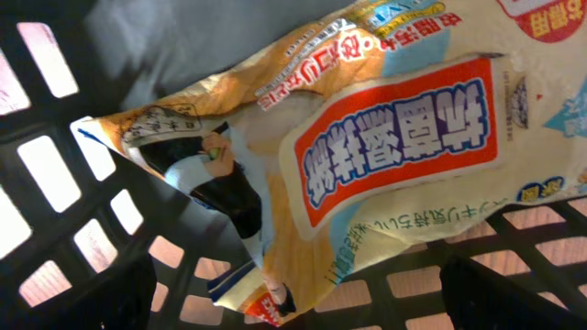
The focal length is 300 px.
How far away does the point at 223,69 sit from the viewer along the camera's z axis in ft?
0.455

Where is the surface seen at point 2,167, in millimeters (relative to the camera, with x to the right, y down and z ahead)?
(-94, 0, 94)

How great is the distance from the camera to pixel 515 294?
6.8 cm

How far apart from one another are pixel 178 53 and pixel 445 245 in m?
0.161

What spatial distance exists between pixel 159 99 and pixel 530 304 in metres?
0.152

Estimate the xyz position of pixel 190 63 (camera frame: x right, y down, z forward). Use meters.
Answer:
(-0.049, -0.047, 0.137)

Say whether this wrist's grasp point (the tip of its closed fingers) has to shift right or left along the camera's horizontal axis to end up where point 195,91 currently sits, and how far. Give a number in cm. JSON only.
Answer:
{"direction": "left", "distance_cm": 4.5}

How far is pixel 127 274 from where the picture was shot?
8.3cm

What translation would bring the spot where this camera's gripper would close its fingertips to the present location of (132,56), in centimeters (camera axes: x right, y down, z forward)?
(-7.4, -8.4, 4.1)

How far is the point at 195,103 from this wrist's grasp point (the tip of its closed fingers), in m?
0.085

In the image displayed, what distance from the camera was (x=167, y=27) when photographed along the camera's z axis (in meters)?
0.130

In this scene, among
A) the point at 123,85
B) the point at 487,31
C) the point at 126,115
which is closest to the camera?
the point at 487,31

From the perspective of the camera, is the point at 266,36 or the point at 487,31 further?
the point at 266,36

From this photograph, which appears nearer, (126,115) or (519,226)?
(126,115)

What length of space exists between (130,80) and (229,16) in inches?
2.24

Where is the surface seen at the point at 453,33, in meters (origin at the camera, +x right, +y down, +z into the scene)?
(0.054, -0.045, 0.101)

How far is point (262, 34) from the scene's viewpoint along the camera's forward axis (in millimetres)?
132

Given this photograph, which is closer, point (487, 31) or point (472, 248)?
point (487, 31)

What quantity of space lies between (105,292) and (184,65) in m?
0.101

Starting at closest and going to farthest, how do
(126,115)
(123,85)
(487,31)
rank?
(487,31)
(126,115)
(123,85)

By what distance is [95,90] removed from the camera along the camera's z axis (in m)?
0.141

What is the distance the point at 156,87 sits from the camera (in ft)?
0.469

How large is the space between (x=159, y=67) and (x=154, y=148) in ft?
0.157

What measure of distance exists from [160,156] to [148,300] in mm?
50

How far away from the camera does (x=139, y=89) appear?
0.143 meters

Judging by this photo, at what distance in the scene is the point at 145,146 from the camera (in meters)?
0.114
